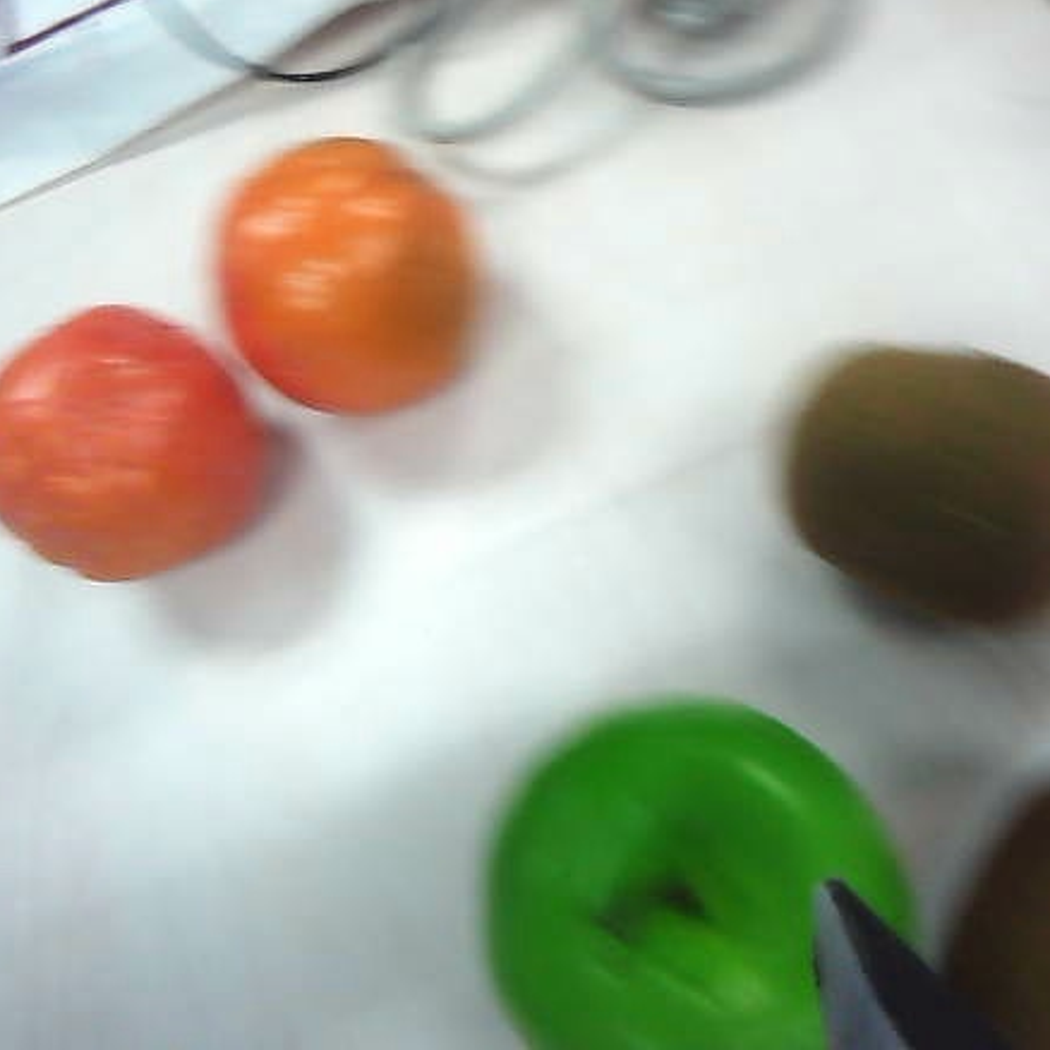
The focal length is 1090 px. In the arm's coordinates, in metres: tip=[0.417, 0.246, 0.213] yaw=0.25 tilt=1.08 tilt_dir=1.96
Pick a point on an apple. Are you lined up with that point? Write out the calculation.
Apple: at (670, 845)
Going straight down, the gripper lands at: (602, 991)
Offset right in the picture ≈ 0.013 m
Offset up in the picture ≈ 0.023 m
Picture right, in the arm's axes = (cos(yaw), sin(yaw)) = (cos(0.25), sin(0.25)) = (0.969, 0.247)
Picture up, in the arm's axes = (-sin(yaw), cos(yaw)) = (-0.247, 0.969)
Move = offset right × picture right + offset up × picture up = 0.013 × (0.969, 0.247) + 0.023 × (-0.247, 0.969) = (0.007, 0.025) m
Goal = tip + move = (0.417, 0.246) + (0.007, 0.025) = (0.424, 0.271) m
Distance to move = √(0.007² + 0.025²) = 0.026 m
Lined up (within 0.02 m)? 0.026 ≥ 0.02, so no
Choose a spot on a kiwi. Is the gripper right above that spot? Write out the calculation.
Kiwi: at (945, 468)
Going straight down, the gripper lands at: (602, 991)
Offset right in the picture ≈ 0.073 m
Offset up in the picture ≈ 0.098 m
Picture right, in the arm's axes = (cos(yaw), sin(yaw)) = (cos(0.25), sin(0.25)) = (0.969, 0.247)
Picture up, in the arm's axes = (-sin(yaw), cos(yaw)) = (-0.247, 0.969)
Move = offset right × picture right + offset up × picture up = 0.073 × (0.969, 0.247) + 0.098 × (-0.247, 0.969) = (0.047, 0.113) m
Goal = tip + move = (0.417, 0.246) + (0.047, 0.113) = (0.464, 0.359) m
Distance to move = √(0.047² + 0.113²) = 0.122 m
Lined up (within 0.02 m)? 0.122 ≥ 0.02, so no
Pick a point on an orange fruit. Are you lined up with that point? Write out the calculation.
Orange fruit: at (348, 284)
Going straight down, the gripper lands at: (602, 991)
Offset right in the picture ≈ -0.060 m
Offset up in the picture ≈ 0.164 m
Picture right, in the arm's axes = (cos(yaw), sin(yaw)) = (cos(0.25), sin(0.25)) = (0.969, 0.247)
Picture up, in the arm's axes = (-sin(yaw), cos(yaw)) = (-0.247, 0.969)
Move = offset right × picture right + offset up × picture up = -0.060 × (0.969, 0.247) + 0.164 × (-0.247, 0.969) = (-0.099, 0.144) m
Goal = tip + move = (0.417, 0.246) + (-0.099, 0.144) = (0.318, 0.390) m
Distance to move = √((-0.099)² + 0.144²) = 0.175 m
Lined up (within 0.02 m)? 0.175 ≥ 0.02, so no
